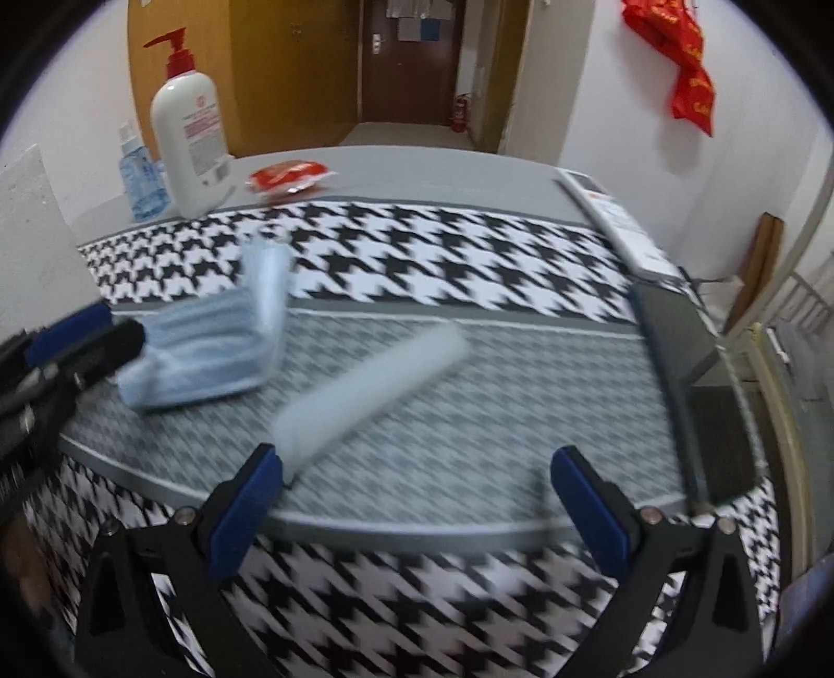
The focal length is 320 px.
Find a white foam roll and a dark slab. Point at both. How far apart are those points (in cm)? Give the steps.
White foam roll: pixel (364, 386), depth ≈ 13.2 cm
Dark slab: pixel (678, 374), depth ≈ 14.2 cm
Offset across the image ≈ 17.6 cm
Depth offset = 14.2 − 13.2 = 1.0 cm
Straight-line distance = √(offset across the image² + depth offset²) = √(17.6² + 1.0²) = 17.6 cm
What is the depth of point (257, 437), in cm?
12.3
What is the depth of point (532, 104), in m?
1.088
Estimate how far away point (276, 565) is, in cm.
9.3
